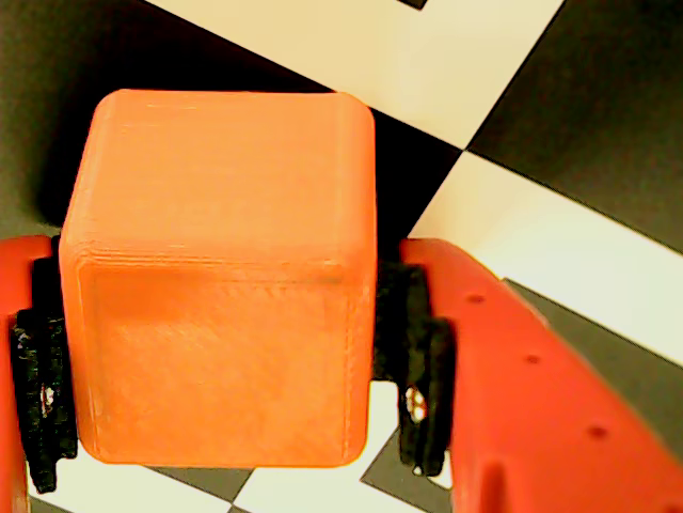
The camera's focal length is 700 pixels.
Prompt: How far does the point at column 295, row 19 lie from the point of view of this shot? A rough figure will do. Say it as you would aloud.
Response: Five centimetres.

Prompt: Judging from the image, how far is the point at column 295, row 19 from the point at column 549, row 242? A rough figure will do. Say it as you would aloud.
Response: Three centimetres.

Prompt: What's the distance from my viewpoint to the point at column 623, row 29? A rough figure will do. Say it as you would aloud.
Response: Five centimetres.

